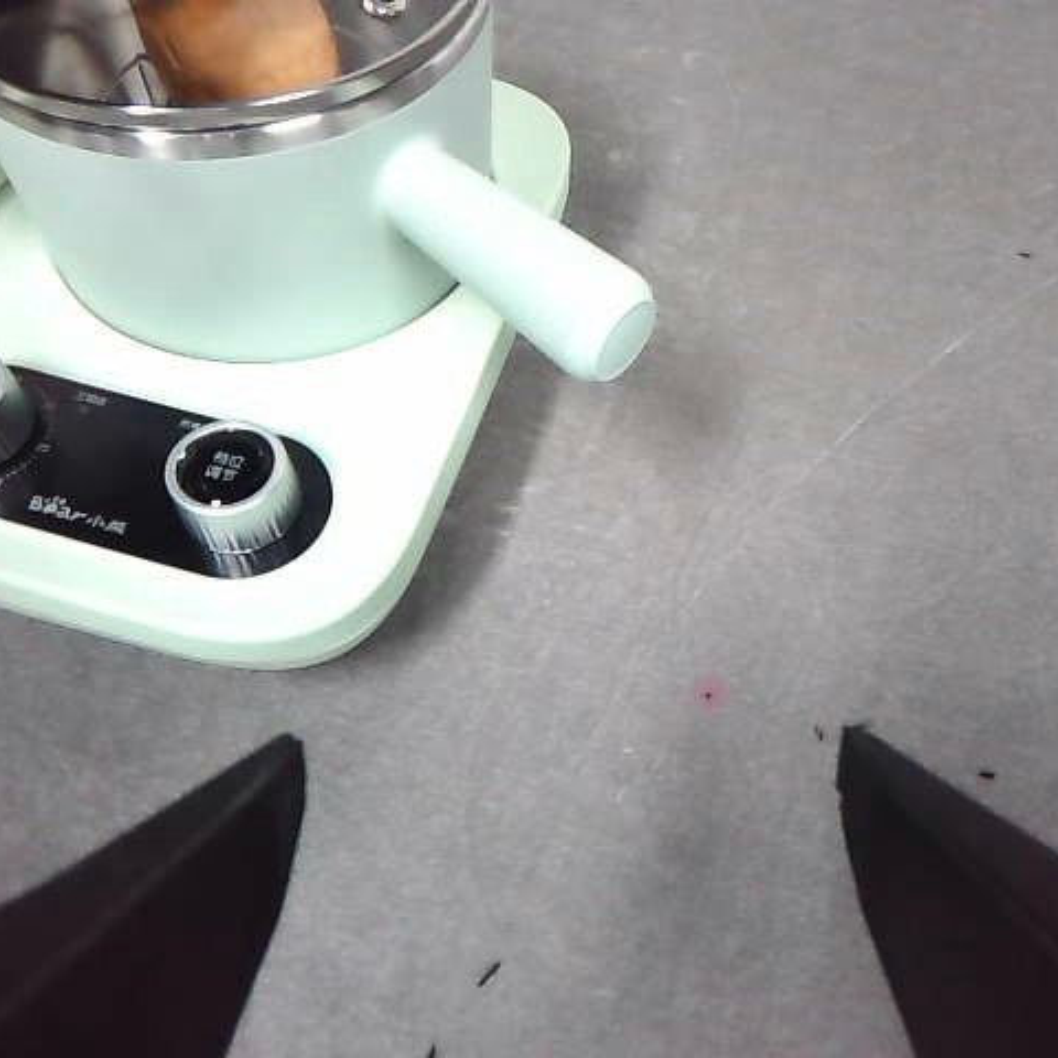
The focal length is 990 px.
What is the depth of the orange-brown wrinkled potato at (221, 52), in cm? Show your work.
Real size ≈ 5.4 cm
Edge pixels: (153, 52), (338, 52)
Size in pixels = 338 - 153 = 185 px
Depth = focal length * real size / size in pixels = 990 * 5.4 / 185 = 28.9 cm
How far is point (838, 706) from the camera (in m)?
0.33
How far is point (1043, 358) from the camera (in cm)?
41.0
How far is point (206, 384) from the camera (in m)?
0.31
